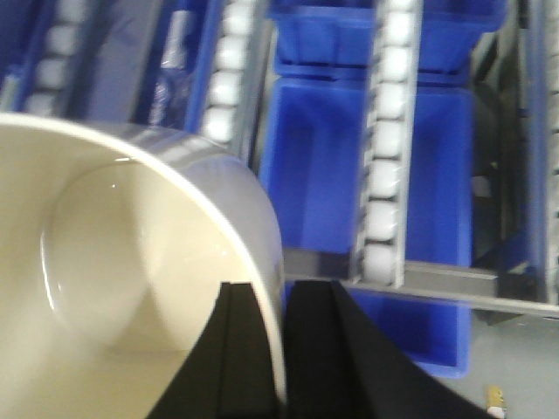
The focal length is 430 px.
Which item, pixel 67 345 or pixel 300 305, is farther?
pixel 67 345

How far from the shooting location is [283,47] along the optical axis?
2.459 ft

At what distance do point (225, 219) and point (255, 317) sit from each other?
2.2cm

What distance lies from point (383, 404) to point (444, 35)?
28.43 inches

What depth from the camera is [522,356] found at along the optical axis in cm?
97.7

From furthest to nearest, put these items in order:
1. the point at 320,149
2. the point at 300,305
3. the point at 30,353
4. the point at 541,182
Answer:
1. the point at 320,149
2. the point at 541,182
3. the point at 30,353
4. the point at 300,305

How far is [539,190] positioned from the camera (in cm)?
36.3

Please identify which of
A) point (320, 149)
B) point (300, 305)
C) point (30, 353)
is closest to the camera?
point (300, 305)

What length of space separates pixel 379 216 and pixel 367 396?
29.3 cm

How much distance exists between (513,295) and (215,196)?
339mm

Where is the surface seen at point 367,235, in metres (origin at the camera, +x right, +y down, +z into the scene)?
(0.073, 0.033, 0.350)

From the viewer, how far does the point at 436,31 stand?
0.68m

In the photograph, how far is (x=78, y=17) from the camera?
39.7 centimetres

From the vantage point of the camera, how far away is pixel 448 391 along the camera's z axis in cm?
6.8

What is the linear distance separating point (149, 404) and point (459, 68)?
2.536 ft

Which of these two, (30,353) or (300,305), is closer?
(300,305)

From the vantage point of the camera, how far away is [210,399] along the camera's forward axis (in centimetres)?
7.1

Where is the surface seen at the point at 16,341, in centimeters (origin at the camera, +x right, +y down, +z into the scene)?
(-8.9, 5.0, 14.9)

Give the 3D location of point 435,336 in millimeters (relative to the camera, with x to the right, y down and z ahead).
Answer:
(285, 255, 781)

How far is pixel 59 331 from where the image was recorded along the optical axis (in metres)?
0.16

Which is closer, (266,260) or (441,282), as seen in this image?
(266,260)

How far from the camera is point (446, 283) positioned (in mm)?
366

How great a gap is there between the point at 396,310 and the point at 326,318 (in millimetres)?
853
